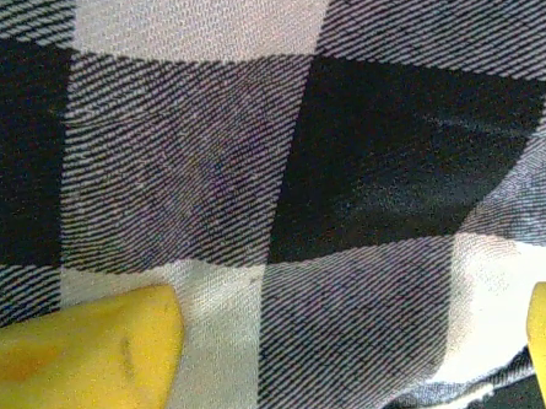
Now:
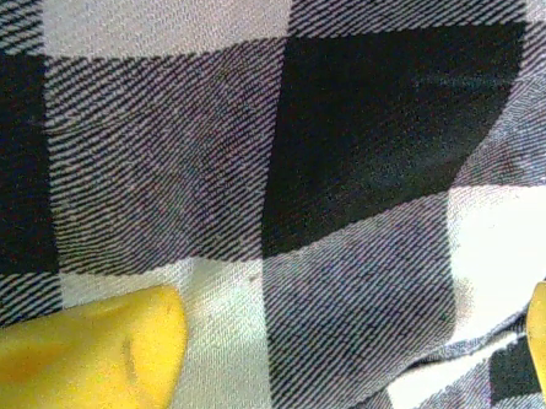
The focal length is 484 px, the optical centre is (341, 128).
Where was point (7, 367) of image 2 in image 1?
on the gripper
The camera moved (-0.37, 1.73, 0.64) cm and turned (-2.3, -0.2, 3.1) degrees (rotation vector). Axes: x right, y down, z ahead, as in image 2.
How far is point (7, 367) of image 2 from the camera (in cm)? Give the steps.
Same point in image 1: it moves with the camera, so can't triangulate
Depth by eye ≈ 6.4 cm
